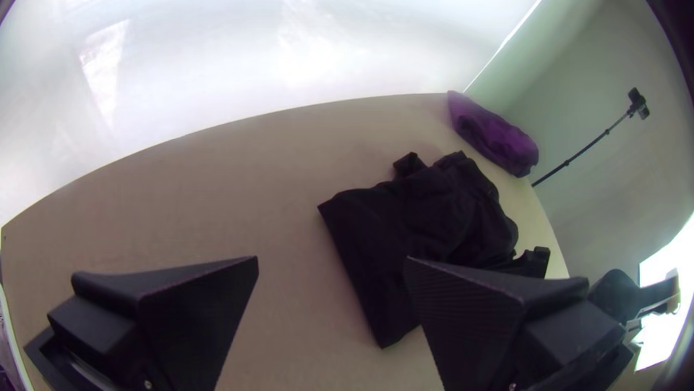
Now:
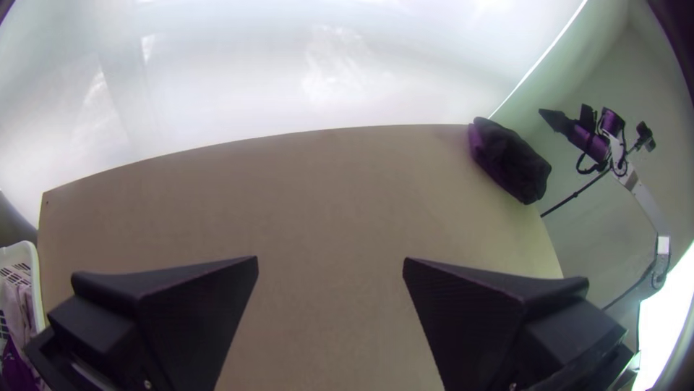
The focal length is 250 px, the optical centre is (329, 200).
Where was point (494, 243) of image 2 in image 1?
hidden
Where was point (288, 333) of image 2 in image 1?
[242, 362]
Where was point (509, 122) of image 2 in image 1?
[491, 89]
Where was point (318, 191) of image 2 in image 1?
[264, 187]
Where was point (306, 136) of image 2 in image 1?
[251, 121]
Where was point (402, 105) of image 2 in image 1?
[369, 75]
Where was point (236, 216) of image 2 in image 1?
[170, 229]
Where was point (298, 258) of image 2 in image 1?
hidden
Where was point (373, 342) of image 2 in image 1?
[345, 364]
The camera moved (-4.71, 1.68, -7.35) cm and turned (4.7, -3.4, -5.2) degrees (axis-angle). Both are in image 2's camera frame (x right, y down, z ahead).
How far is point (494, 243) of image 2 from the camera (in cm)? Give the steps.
Match in image 1: hidden, so can't triangulate
Estimated depth: about 46.0 cm
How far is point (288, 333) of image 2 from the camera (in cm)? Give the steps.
Match in image 1: (242, 362)
Lens distortion: too large to triangulate
Estimated depth: about 28.3 cm
